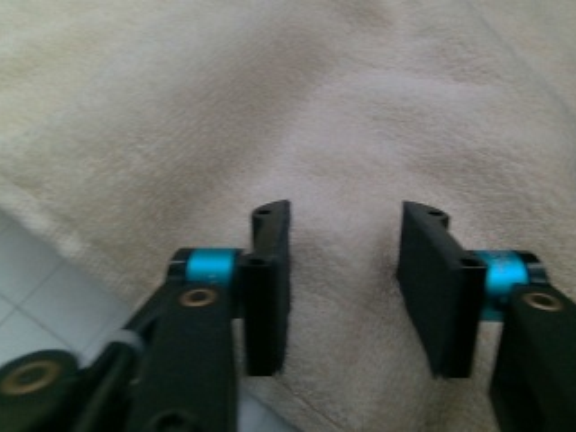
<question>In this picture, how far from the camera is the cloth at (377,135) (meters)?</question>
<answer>It's 0.133 m away.</answer>
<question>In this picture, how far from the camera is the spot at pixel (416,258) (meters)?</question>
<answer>It's 0.086 m away.</answer>
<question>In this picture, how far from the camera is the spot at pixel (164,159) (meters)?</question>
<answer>It's 0.112 m away.</answer>
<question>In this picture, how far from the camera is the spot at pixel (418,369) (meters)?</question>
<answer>It's 0.087 m away.</answer>
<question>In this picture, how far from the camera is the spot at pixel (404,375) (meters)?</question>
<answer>It's 0.092 m away.</answer>
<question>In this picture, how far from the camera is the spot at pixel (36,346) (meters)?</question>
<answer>It's 0.103 m away.</answer>
